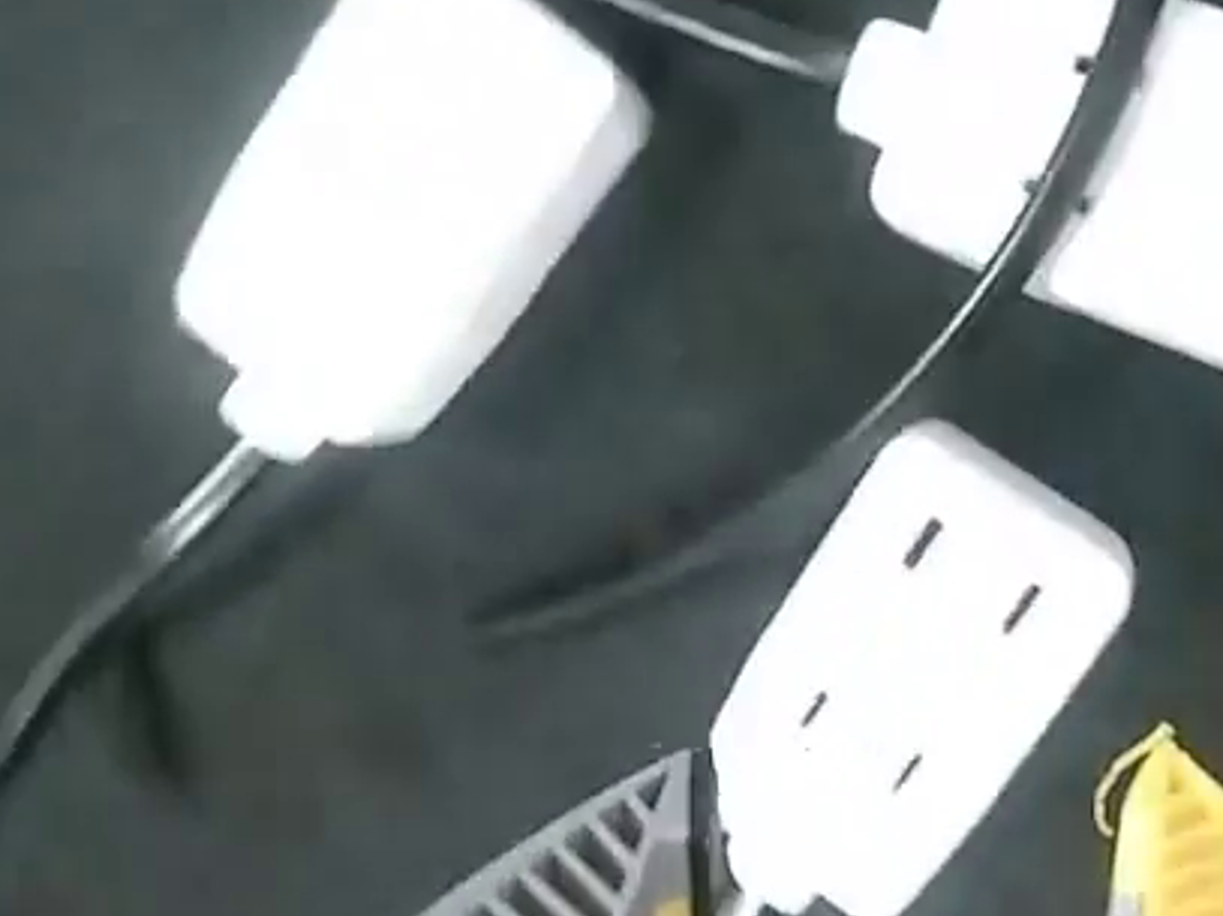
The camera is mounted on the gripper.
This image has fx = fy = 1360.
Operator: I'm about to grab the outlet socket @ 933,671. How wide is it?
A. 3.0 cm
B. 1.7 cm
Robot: A
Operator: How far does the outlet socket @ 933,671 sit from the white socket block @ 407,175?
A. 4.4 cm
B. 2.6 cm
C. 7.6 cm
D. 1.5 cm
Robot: C
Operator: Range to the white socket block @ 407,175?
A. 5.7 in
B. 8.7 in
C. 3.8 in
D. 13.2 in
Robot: A
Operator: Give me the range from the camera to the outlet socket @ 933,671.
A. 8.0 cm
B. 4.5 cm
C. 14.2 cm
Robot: C
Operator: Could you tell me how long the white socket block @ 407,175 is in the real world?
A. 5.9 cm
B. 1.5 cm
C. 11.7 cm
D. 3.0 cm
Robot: A
